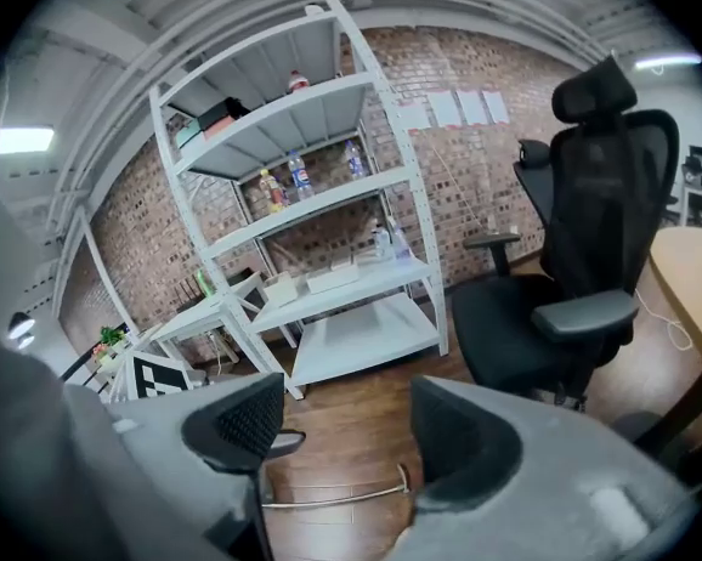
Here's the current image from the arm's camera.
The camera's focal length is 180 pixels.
In this picture, how far from the camera is point (312, 302)? Reply in plain English.

That's 0.82 m.

How far from the camera would you say point (379, 334) is? Reply in plain English.

I'd estimate 1.10 m.

Point (270, 261) is how far from the camera? Reply in plain English.

It's roughly 1.29 m from the lens.

How far away from the viewer does point (286, 231) sit? Reply in plain English.

The depth is 1.26 m.

How far is point (312, 302) located from point (225, 273)? Reply in plain English.

That's roughly 1.02 m.

Let me know whether point (295, 312) is farther from the camera than 1.1 m. Yes or no?

no

